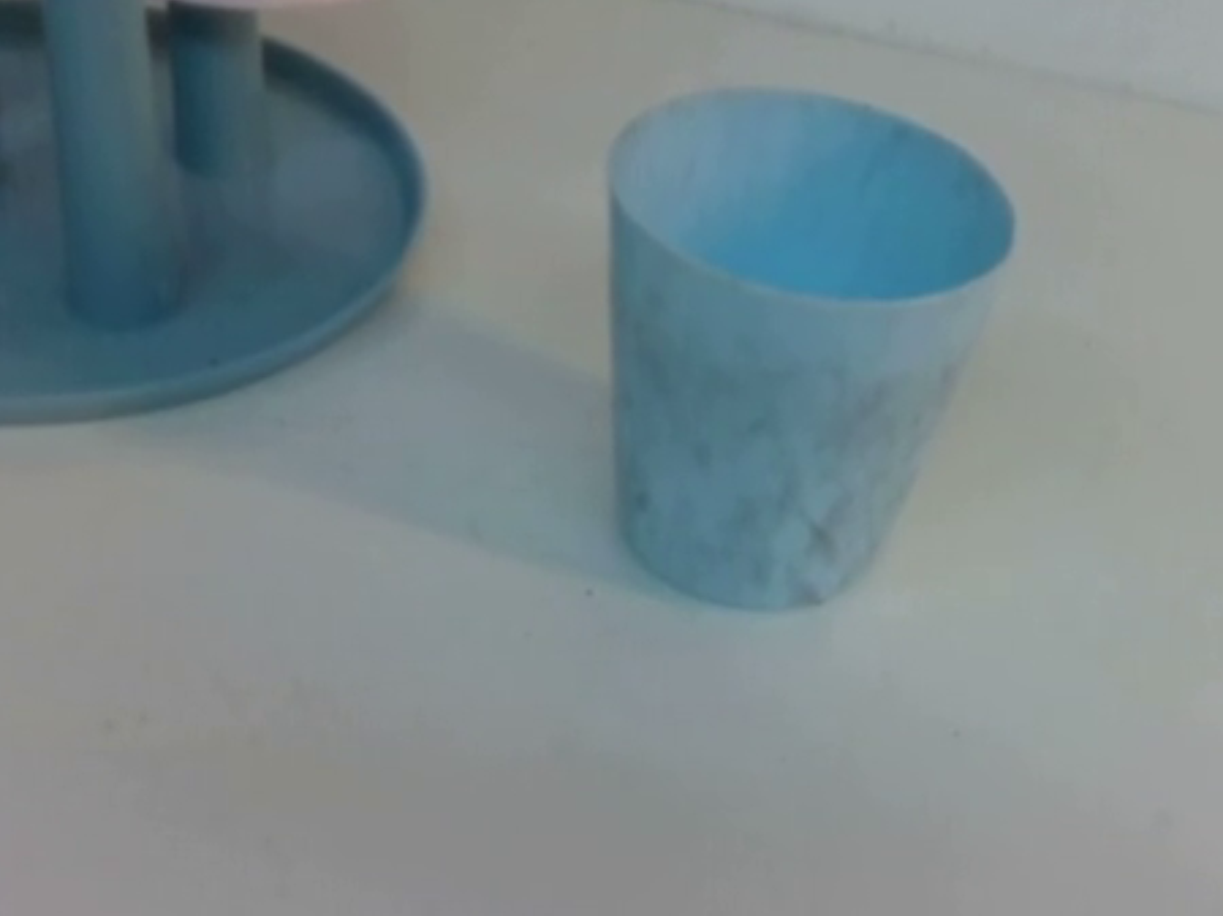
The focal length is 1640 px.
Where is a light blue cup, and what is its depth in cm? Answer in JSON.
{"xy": [808, 245], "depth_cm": 36.4}
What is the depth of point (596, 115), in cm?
51.3
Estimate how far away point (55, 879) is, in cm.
27.7
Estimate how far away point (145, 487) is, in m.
0.351
